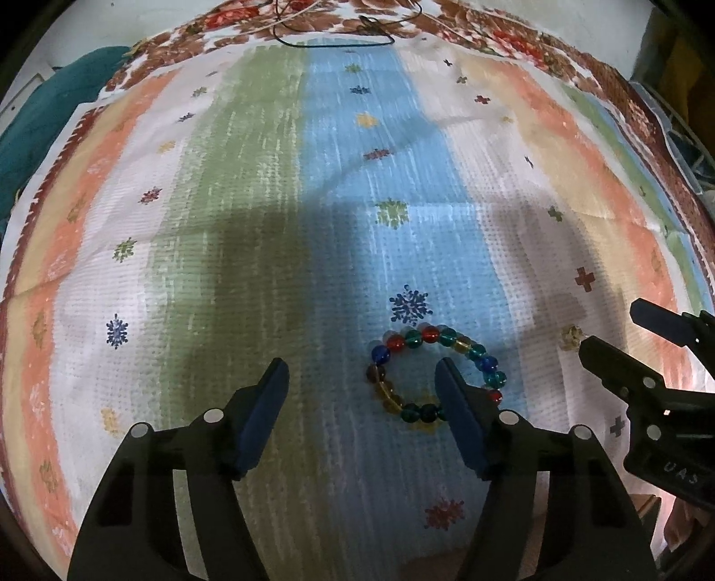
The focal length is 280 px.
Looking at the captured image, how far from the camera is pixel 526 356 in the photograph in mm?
135

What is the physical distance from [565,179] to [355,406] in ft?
0.883

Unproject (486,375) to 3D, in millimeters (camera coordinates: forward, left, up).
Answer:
(130, -66, -43)

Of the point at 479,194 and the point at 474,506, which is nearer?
the point at 474,506

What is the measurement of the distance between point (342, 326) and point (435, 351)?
0.049 meters

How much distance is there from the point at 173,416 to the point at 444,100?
13.71 inches

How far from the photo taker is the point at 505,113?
0.221 m

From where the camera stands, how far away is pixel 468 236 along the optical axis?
0.161 metres

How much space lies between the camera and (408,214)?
164 millimetres

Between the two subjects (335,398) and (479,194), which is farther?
(479,194)

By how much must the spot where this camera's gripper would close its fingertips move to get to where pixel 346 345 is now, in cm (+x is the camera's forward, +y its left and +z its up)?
(0.4, 0.8, 1.0)

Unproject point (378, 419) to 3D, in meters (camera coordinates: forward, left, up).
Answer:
(0.122, -0.008, -0.059)

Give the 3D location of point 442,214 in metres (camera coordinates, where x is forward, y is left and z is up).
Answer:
(0.165, -0.051, 0.051)

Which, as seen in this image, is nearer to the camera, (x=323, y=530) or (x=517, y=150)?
(x=323, y=530)

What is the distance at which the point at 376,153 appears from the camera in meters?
0.184

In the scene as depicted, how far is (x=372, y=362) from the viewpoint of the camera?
13.2 centimetres

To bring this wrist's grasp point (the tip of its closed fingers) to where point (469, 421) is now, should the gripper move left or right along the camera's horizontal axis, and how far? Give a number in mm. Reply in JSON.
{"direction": "right", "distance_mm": 34}

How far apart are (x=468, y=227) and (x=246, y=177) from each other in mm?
156

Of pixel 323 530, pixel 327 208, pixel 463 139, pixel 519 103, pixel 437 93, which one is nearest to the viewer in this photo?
pixel 323 530

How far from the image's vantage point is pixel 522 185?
0.593ft

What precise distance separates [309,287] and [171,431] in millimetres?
99

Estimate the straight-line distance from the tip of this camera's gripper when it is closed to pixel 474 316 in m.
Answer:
0.067

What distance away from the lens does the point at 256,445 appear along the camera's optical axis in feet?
0.239

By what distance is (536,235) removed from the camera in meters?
0.166

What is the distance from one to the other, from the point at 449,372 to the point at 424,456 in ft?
0.173

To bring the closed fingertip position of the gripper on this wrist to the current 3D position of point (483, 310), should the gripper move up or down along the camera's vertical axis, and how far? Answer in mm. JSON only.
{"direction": "up", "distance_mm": 26}

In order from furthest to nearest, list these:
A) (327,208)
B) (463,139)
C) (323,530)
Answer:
(463,139), (327,208), (323,530)
